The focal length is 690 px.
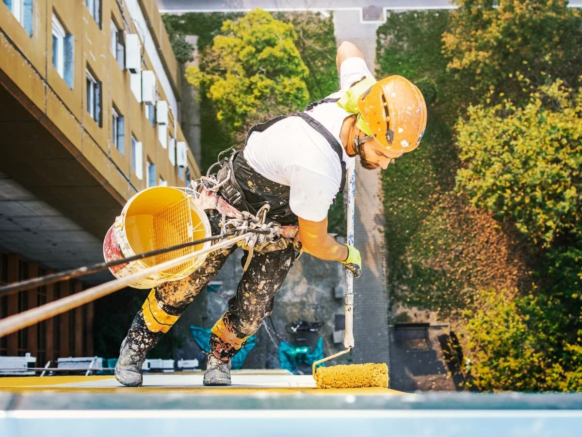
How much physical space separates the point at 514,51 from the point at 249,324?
36.4 ft

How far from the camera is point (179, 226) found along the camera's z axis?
2768mm

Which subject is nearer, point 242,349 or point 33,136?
point 33,136

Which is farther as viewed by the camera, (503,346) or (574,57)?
(574,57)

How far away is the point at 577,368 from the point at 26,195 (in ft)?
24.3

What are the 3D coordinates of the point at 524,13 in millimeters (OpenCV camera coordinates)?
(4040, -3537, 12008)

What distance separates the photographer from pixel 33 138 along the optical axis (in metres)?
5.00

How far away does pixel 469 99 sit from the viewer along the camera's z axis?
504 inches

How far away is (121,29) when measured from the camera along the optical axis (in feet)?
26.8

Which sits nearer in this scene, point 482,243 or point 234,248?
point 234,248

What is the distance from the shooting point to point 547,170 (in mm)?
10273

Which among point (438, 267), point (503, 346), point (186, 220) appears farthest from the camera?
point (438, 267)

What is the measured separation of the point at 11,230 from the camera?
737 cm

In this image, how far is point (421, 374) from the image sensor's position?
11695mm

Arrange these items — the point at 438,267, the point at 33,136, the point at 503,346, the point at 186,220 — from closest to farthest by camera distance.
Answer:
1. the point at 186,220
2. the point at 33,136
3. the point at 503,346
4. the point at 438,267

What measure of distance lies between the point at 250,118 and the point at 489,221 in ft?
15.2

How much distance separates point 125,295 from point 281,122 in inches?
312

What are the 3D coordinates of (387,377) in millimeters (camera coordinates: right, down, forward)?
(373, 613, 2678)

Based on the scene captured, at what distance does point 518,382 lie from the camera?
1015 centimetres

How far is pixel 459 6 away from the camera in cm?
1274

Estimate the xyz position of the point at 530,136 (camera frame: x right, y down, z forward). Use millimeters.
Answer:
(3610, -1240, 10469)

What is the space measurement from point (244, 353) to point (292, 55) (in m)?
5.01

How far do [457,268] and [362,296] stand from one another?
5.72 ft
